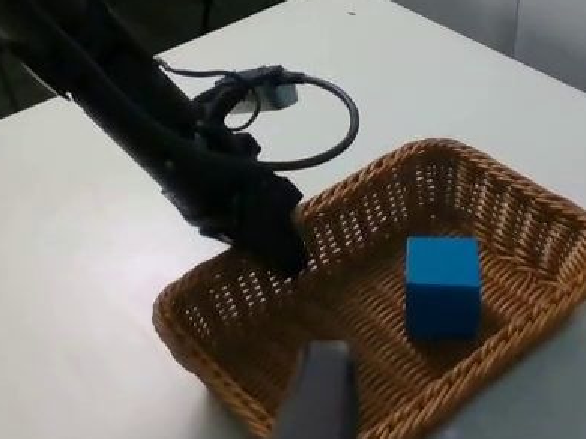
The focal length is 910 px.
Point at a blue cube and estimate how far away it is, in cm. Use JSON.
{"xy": [444, 286], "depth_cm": 61.9}
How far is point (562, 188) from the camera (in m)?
0.80
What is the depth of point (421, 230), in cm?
74.7
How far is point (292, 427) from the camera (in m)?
0.09
